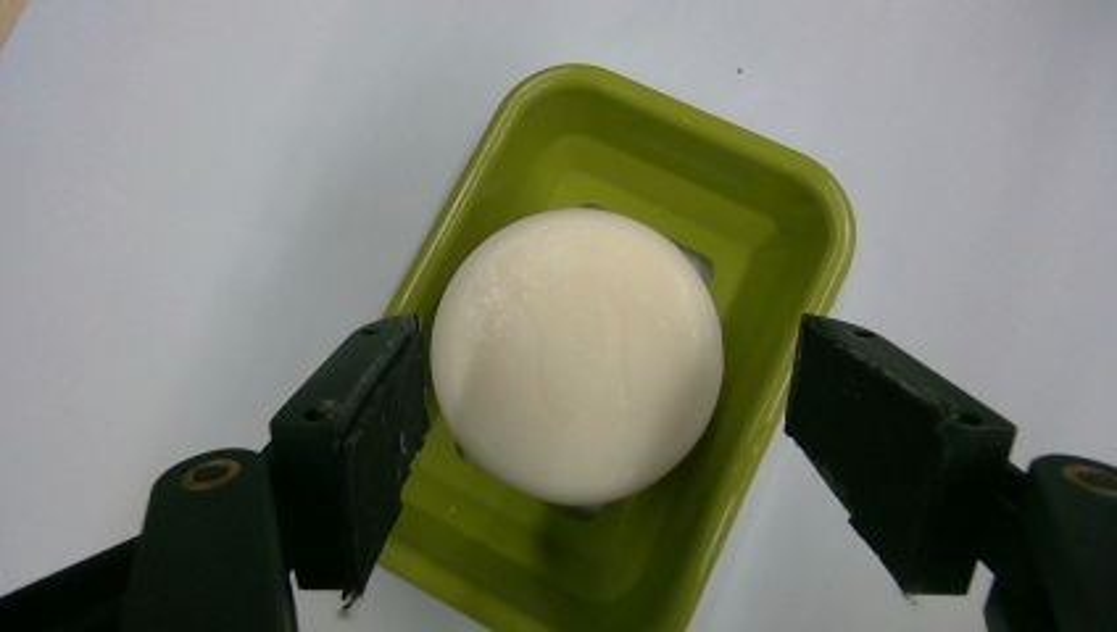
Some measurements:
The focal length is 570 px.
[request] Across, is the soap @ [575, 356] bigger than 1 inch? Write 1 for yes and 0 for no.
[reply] 1
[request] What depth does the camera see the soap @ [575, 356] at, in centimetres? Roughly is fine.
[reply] roughly 12 centimetres
